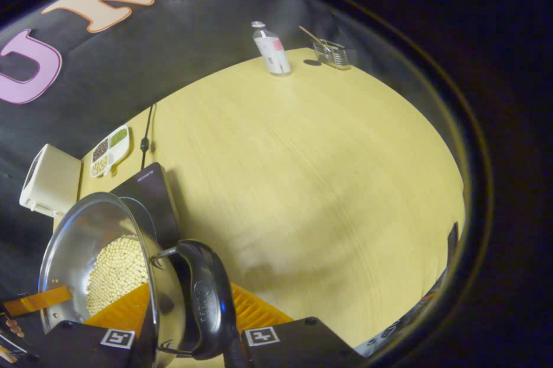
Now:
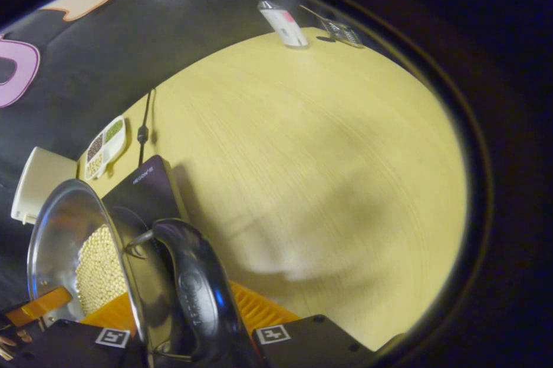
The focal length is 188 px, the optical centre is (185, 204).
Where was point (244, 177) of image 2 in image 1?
[216, 181]
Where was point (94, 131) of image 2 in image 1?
[99, 135]
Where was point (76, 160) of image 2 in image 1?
[80, 159]
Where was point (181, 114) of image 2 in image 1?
[176, 130]
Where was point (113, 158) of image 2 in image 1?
[117, 161]
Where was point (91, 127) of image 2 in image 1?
[97, 131]
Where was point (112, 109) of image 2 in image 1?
[118, 118]
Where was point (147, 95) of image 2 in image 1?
[148, 109]
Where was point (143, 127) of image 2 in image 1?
[145, 138]
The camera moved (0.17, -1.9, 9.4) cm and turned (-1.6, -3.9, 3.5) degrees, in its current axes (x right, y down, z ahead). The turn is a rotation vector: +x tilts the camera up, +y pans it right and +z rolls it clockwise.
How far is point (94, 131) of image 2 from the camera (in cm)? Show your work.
Same point in image 1: (99, 135)
Lens distortion: too large to triangulate
Depth ~ 47.9 cm
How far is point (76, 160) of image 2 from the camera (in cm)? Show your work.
Same point in image 1: (80, 159)
Lens distortion: too large to triangulate
Depth ~ 55.0 cm
